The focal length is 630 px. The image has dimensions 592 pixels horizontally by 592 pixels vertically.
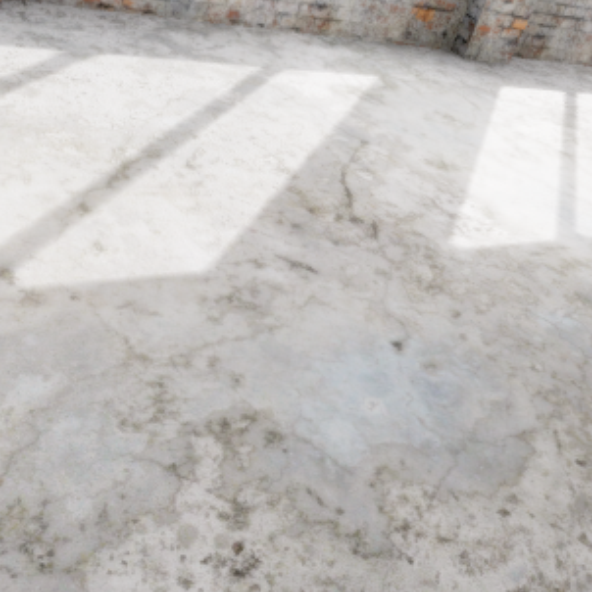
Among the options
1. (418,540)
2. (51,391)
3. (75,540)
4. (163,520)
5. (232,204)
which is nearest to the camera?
(75,540)

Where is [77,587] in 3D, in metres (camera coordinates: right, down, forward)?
(-0.55, 0.74, 1.49)

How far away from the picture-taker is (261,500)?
1822 mm

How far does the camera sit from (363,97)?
15.8ft

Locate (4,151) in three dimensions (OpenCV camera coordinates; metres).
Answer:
(-1.32, -0.62, 3.05)

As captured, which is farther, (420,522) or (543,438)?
(543,438)

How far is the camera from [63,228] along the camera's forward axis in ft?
8.84

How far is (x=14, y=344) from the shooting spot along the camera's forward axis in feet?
6.93

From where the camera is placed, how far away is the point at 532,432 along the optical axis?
2.36 m

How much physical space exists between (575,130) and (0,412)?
5.12 metres

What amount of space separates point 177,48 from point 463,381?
3245mm

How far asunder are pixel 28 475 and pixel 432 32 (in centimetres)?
566

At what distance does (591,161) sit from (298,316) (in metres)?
3.44

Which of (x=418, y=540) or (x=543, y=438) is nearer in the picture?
(x=418, y=540)

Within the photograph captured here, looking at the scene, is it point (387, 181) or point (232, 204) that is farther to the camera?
point (387, 181)

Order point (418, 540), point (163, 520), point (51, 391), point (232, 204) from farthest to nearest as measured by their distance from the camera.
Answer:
point (232, 204) > point (51, 391) > point (418, 540) > point (163, 520)

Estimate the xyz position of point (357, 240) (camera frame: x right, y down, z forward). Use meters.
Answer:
(0.31, -0.25, 3.20)

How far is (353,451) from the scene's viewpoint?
207cm

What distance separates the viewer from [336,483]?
1941 millimetres

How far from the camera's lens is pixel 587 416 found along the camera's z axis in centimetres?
252

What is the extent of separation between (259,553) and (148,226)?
1641mm

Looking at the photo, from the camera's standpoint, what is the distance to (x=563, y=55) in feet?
23.4

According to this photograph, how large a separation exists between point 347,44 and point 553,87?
2106 mm
